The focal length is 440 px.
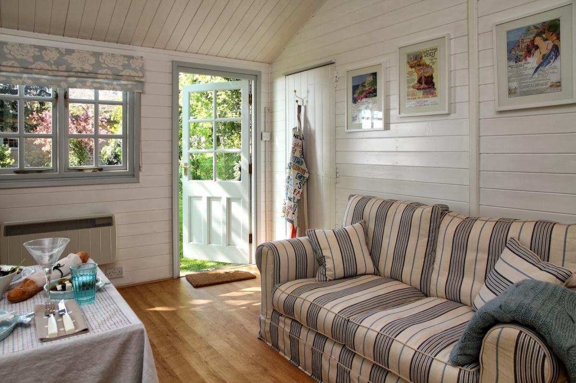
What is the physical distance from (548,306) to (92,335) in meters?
1.49

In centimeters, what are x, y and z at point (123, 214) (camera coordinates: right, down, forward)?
(-145, 20, 384)

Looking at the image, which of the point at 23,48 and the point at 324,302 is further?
the point at 23,48

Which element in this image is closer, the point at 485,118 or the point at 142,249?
the point at 485,118

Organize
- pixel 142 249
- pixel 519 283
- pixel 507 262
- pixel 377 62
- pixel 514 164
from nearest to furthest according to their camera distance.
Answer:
pixel 519 283 → pixel 507 262 → pixel 514 164 → pixel 377 62 → pixel 142 249

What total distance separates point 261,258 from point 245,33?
234 cm

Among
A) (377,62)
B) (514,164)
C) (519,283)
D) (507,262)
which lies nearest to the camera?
(519,283)

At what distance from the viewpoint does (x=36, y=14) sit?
320 centimetres

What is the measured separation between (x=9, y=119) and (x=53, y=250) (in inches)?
96.6

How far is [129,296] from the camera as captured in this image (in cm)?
364

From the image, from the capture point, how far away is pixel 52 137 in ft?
11.7

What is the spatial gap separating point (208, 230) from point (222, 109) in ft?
4.31

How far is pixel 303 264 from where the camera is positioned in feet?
8.93

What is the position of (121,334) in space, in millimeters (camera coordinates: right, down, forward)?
(-517, 443, 1356)

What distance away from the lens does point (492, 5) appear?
250cm

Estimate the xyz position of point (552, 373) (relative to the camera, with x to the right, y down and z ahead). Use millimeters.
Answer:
(858, 589, 1413)

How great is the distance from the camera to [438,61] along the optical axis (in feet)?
9.23

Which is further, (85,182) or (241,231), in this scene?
(241,231)

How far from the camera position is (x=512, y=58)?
7.91 ft

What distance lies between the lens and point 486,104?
2564 mm

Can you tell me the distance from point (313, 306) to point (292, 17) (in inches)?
108

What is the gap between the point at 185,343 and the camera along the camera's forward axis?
2750 mm

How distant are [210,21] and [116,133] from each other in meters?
1.28
